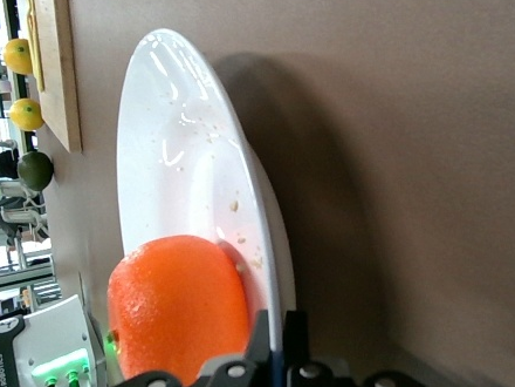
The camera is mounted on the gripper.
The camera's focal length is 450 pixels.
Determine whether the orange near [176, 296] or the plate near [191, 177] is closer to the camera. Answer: The orange.
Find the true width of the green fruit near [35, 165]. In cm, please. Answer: 7.4 cm.
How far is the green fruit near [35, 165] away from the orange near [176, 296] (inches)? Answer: 36.9 in.
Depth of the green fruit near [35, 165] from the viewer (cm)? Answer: 94.8 cm.
